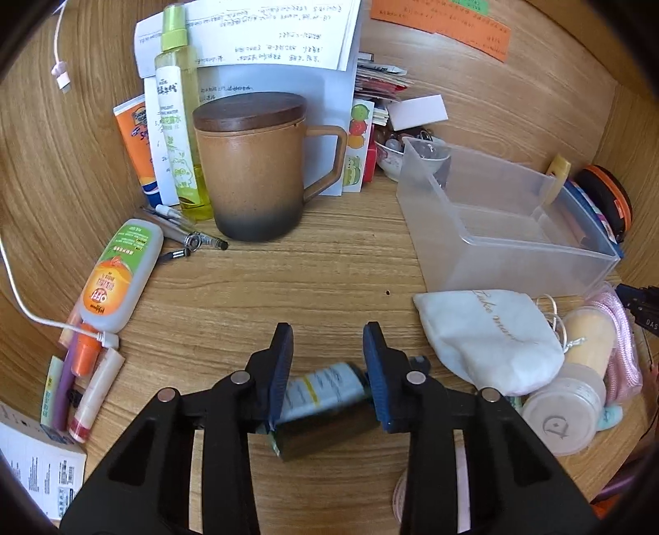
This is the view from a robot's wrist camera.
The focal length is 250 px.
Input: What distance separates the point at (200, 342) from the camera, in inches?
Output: roughly 6.0 inches
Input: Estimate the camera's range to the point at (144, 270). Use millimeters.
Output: roughly 169 millimeters
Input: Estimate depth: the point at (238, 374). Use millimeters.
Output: roughly 77 millimeters
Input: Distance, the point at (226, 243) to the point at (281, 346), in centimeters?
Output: roughly 14.1 centimeters
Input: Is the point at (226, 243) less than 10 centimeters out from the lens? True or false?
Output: false
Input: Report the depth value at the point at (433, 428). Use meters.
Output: roughly 0.053 meters
